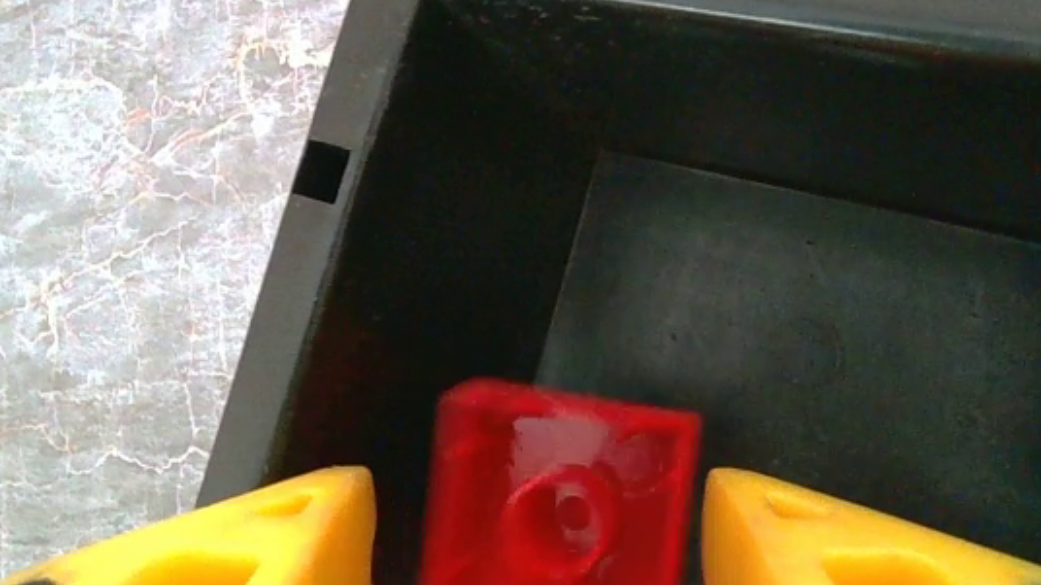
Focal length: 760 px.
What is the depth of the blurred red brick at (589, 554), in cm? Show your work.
Physical size ≈ 3.4 cm
Opposite edges: (426, 534), (680, 566)
Size in the image = sqrt((680 - 426)^2 + (566 - 534)^2) = 256 px
Distance = focal length * physical size / size in the image = 760 * 3.4 / 256 = 10.1 cm
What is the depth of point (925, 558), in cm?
6.9
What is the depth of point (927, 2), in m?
0.07
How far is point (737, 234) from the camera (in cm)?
14.7
